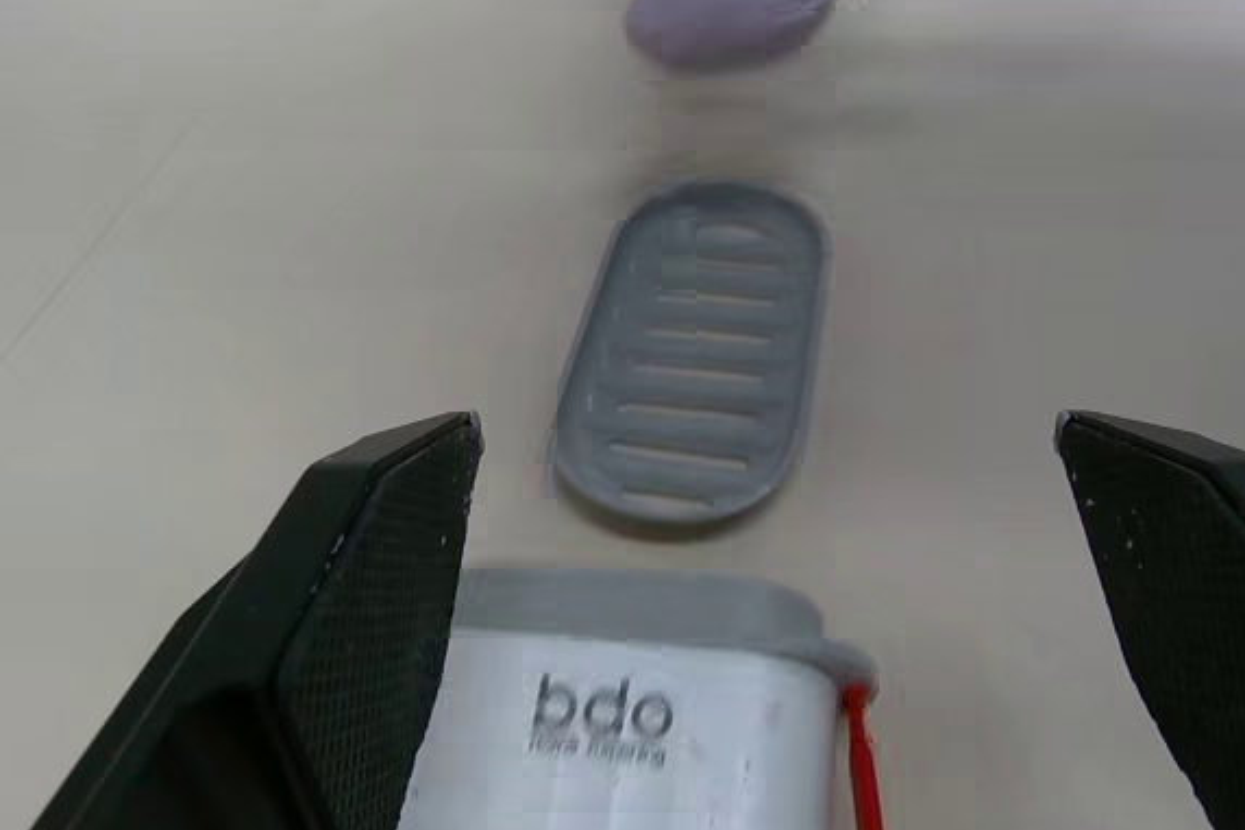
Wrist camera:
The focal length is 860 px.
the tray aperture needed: 0.058 metres
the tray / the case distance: 0.107 metres
